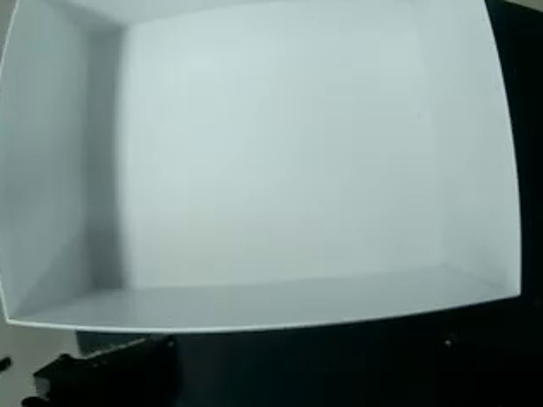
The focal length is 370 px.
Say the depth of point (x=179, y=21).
14.1 in

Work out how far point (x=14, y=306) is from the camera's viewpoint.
9.1 in

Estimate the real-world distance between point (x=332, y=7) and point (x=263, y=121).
5.7 in

